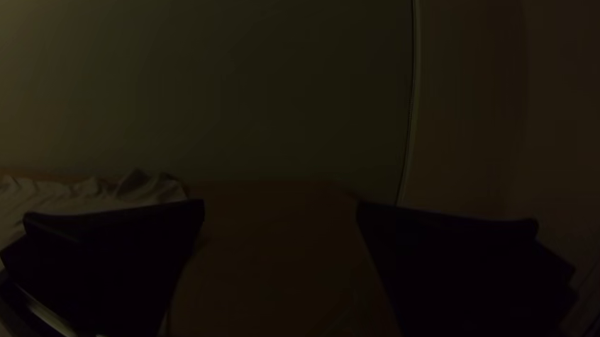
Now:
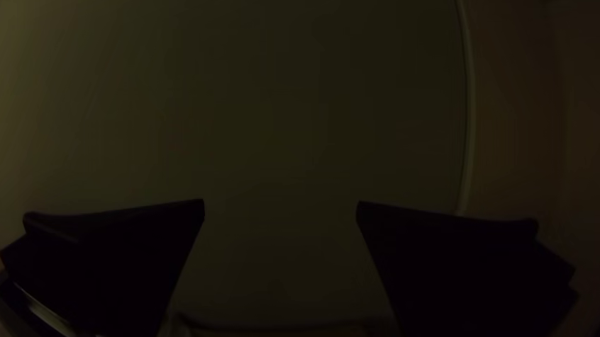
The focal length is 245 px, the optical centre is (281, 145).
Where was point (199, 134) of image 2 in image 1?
[199, 8]
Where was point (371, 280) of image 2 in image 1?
[337, 137]
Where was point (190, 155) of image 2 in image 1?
[191, 22]
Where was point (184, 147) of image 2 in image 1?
[187, 17]
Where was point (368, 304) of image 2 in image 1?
[338, 165]
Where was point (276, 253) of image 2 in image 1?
[254, 98]
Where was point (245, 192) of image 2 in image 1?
[231, 47]
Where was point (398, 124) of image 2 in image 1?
[349, 10]
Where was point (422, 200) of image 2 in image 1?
[375, 71]
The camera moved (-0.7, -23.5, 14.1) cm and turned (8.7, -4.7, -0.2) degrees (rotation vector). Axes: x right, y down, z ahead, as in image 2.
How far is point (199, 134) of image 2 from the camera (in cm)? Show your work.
In image 1: (199, 8)
Lens distortion: too large to triangulate
Depth by eye: about 42.0 cm
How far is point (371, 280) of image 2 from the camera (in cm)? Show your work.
In image 1: (337, 137)
Lens distortion: too large to triangulate
Depth by eye: about 46.8 cm
